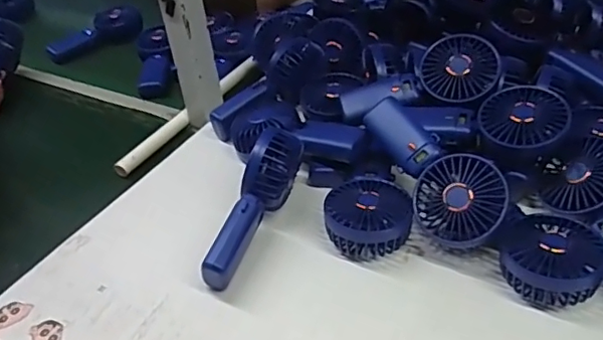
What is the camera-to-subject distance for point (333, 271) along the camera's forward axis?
544mm

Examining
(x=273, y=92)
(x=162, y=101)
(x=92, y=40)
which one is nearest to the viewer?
(x=273, y=92)

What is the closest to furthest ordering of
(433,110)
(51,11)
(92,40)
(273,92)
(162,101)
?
(433,110) → (273,92) → (162,101) → (92,40) → (51,11)

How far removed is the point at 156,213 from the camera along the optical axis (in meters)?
0.63

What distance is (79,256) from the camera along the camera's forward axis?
0.59 m

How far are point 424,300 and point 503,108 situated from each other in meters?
0.22

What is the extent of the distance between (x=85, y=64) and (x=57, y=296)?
67.9 centimetres

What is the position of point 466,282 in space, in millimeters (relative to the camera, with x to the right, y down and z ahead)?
(156, 106, 529)

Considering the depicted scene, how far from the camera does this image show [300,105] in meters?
0.74

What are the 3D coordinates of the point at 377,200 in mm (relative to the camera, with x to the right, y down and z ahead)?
(74, 30, 550)

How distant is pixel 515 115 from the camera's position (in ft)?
1.89

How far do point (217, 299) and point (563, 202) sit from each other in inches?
13.81

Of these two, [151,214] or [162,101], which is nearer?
[151,214]

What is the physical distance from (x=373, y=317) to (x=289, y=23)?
52.6cm

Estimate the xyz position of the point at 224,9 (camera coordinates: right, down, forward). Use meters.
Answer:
(-0.142, -0.296, 1.035)

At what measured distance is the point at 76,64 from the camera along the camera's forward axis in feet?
3.60

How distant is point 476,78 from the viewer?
0.62m

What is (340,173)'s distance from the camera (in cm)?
63.3

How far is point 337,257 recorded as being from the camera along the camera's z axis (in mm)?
556

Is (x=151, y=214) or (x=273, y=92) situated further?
(x=273, y=92)

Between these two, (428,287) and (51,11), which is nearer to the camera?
(428,287)

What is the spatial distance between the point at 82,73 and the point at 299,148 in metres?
0.69

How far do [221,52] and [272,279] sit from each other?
502mm
